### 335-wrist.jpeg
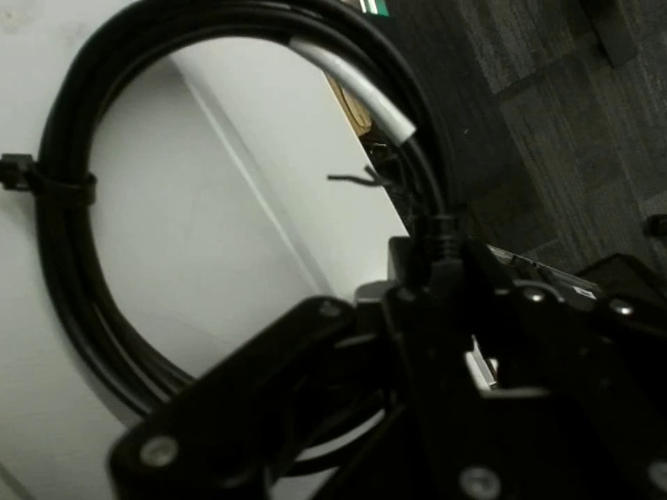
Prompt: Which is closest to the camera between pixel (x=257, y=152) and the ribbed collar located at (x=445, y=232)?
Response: the ribbed collar located at (x=445, y=232)

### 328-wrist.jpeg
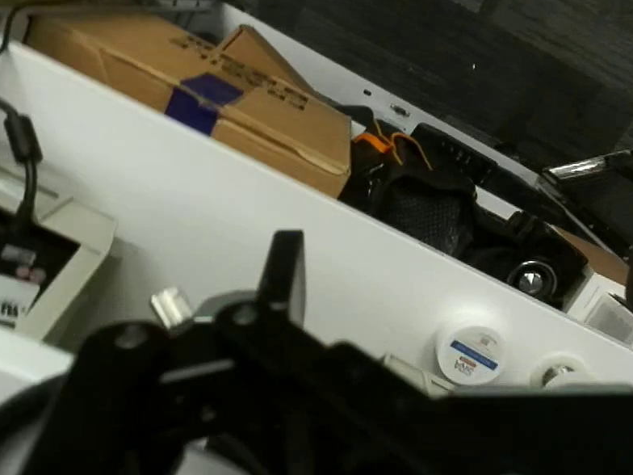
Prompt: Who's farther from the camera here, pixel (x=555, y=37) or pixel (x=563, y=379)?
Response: pixel (x=555, y=37)

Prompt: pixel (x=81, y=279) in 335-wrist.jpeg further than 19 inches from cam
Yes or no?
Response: no

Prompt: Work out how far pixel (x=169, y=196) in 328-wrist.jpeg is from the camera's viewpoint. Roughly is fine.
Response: 23 inches

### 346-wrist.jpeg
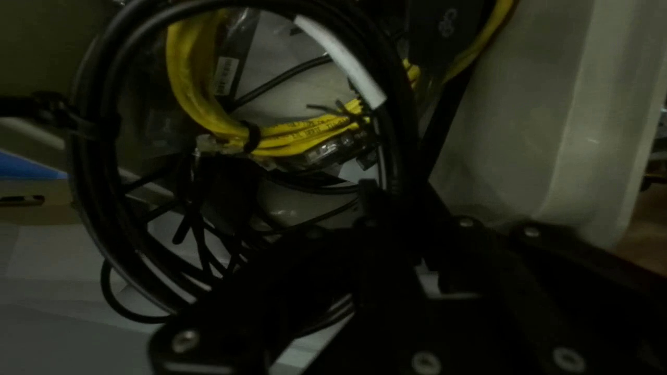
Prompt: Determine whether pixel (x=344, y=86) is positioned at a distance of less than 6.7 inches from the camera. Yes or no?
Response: no

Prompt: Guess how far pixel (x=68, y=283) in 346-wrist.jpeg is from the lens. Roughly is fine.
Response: 14 inches

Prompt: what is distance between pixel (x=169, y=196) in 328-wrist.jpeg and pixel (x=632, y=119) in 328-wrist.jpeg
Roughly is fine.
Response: 68 inches

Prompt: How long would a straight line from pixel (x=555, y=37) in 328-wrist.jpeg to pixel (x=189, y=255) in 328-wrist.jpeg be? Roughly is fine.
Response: 62 inches

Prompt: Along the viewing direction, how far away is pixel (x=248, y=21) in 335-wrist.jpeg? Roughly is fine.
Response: 6 inches

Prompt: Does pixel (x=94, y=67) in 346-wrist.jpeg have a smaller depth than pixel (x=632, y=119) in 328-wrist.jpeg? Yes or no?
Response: yes

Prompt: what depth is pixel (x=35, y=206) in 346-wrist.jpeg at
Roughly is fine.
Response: 11 inches

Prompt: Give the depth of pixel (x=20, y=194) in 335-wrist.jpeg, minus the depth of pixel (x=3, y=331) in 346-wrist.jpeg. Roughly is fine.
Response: -6 inches

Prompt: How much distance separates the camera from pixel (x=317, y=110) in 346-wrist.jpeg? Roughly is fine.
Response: 9 inches

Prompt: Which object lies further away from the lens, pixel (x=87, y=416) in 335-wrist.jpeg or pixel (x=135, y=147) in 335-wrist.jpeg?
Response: pixel (x=87, y=416) in 335-wrist.jpeg

